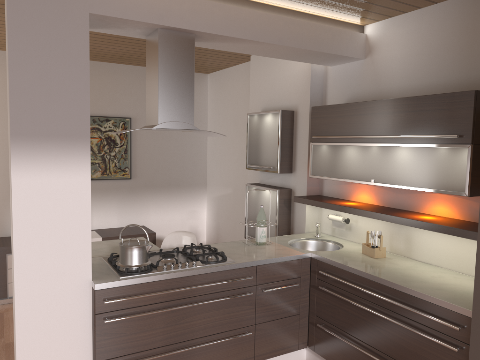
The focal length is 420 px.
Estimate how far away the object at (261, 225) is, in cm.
338.9
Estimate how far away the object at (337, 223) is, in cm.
362.1
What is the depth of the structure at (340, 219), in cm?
361.8
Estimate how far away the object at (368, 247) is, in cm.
312.8
